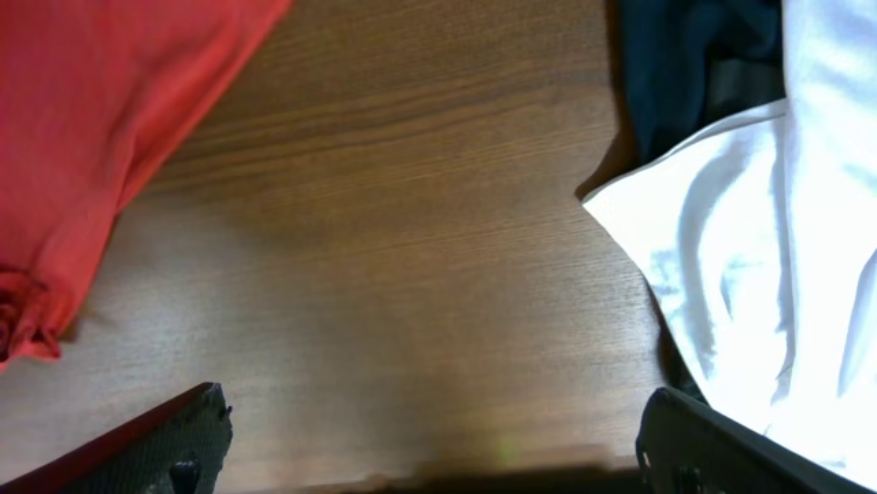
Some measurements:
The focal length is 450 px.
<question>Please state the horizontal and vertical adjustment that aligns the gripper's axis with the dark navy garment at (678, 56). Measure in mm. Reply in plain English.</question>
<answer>125 millimetres right and 65 millimetres up to line up with the dark navy garment at (678, 56).</answer>
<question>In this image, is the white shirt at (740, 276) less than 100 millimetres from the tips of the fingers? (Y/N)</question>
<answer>N</answer>
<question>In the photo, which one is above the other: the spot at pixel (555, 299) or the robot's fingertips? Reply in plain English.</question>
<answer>The spot at pixel (555, 299) appears above the robot's fingertips in the photo.</answer>
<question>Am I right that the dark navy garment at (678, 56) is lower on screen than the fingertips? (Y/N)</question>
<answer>N.</answer>
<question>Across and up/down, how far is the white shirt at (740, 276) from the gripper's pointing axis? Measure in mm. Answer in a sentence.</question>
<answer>The sideways and vertical offset from the gripper's axis to the white shirt at (740, 276) is 173 millimetres right and 49 millimetres down.</answer>
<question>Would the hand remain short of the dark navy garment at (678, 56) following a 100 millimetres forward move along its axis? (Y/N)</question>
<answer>Y</answer>
